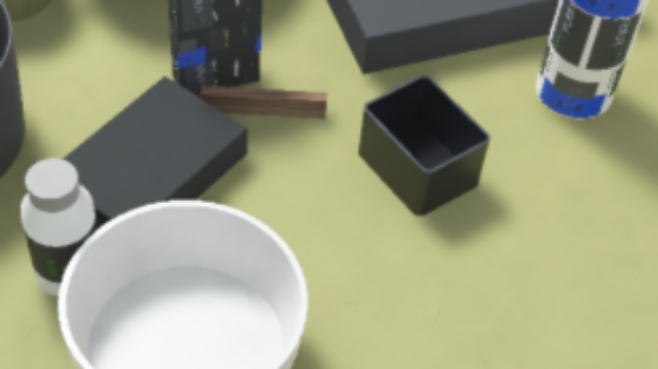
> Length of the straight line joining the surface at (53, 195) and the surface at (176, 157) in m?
roughly 0.123 m
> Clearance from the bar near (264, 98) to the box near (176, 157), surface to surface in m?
roughly 0.008 m
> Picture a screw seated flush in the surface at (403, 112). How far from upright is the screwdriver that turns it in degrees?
roughly 89 deg
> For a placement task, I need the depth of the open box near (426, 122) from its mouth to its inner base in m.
roughly 0.043 m
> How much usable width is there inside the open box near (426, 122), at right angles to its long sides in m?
roughly 0.051 m
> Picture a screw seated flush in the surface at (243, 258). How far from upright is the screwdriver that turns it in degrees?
roughly 78 deg
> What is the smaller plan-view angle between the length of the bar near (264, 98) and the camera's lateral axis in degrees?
roughly 1 deg
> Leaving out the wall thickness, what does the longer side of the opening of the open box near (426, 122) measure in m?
roughly 0.066 m
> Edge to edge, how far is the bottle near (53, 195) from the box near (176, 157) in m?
roughly 0.011 m
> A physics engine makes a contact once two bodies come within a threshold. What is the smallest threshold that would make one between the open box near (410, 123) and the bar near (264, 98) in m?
roughly 0.035 m
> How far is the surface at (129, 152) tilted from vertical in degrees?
roughly 90 deg
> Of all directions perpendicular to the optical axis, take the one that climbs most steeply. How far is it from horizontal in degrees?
roughly 40 deg
